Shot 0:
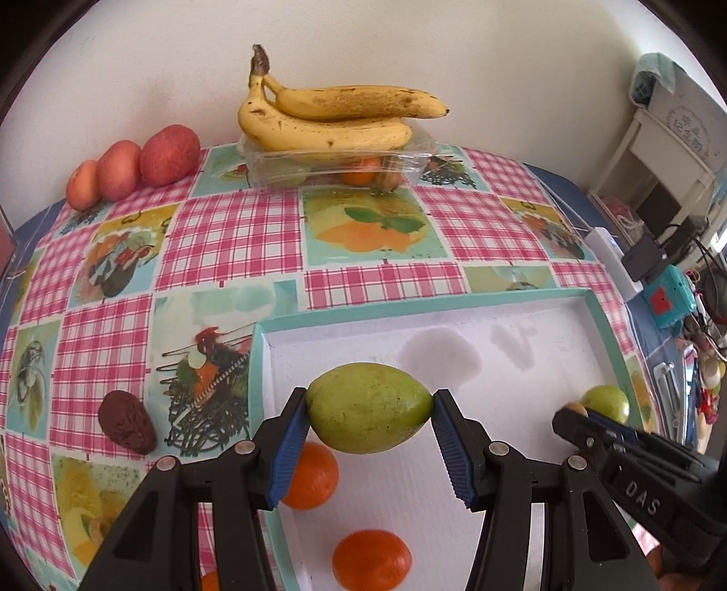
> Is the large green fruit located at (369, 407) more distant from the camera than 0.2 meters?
no
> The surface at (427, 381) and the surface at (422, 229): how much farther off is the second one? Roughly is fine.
0.06 meters
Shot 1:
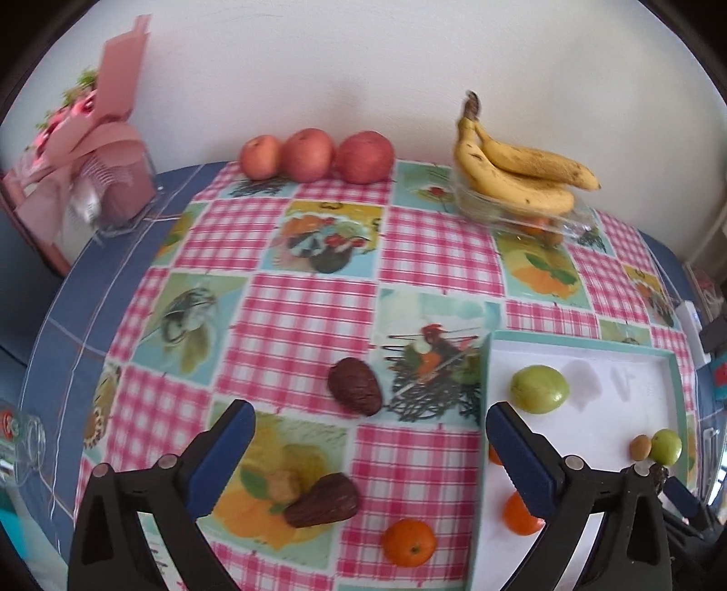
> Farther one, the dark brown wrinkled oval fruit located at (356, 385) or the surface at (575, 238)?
the surface at (575, 238)
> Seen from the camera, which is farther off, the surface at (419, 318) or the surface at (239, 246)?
the surface at (239, 246)
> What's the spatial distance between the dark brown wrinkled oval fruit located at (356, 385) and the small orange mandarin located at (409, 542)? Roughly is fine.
0.11 meters
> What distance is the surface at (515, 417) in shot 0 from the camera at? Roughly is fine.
0.16 meters
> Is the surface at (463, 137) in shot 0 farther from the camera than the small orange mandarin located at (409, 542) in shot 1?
yes
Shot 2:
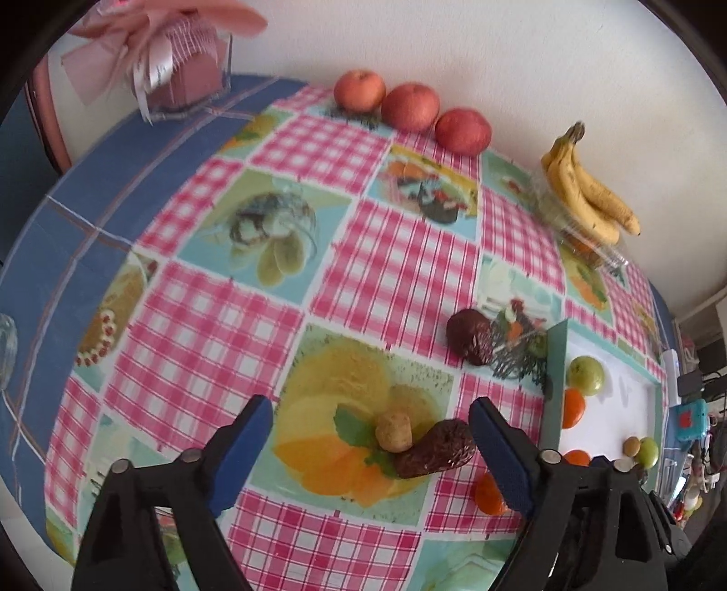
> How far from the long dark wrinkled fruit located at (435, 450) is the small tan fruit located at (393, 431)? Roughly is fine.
0.03 meters
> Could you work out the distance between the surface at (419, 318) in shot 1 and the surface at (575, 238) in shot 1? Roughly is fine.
0.29 meters
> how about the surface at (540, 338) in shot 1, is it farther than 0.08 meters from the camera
yes
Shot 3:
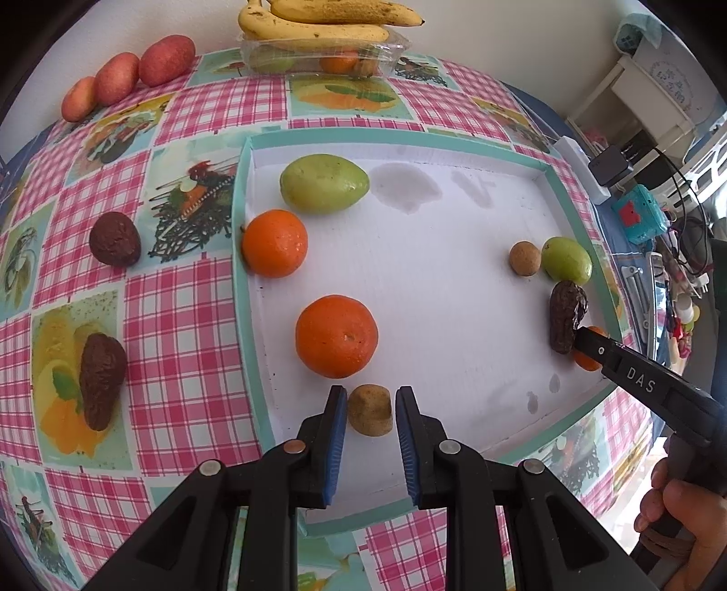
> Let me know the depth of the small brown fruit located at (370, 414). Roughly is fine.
0.12 meters
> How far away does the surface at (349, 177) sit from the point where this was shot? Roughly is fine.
0.14 meters
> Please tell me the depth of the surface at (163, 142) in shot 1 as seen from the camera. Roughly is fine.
0.35 meters
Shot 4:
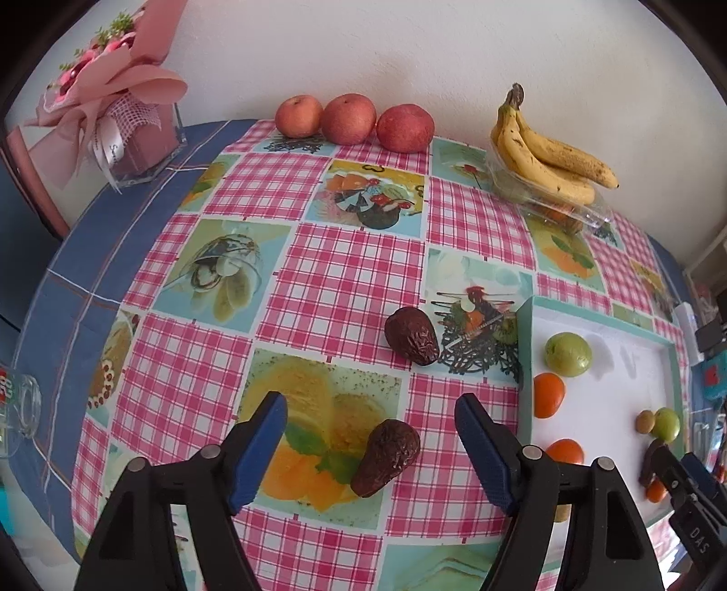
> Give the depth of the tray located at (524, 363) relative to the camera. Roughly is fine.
0.19 meters
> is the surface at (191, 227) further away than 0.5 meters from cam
no
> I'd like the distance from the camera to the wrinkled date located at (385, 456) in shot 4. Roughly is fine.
0.15 meters
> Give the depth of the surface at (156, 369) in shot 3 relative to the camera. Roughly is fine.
0.12 meters
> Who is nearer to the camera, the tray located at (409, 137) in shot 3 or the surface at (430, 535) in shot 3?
the surface at (430, 535) in shot 3
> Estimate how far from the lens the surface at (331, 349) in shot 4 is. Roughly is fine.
0.20 meters
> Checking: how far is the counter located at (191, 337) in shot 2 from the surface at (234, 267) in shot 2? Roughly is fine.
0.06 meters
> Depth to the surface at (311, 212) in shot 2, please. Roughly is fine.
0.22 meters
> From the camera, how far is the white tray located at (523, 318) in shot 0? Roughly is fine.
0.21 meters
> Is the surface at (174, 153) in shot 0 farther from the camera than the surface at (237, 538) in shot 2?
yes
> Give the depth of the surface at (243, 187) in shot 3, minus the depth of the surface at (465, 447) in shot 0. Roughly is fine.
0.06 meters
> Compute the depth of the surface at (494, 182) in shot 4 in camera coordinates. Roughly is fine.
0.28 meters
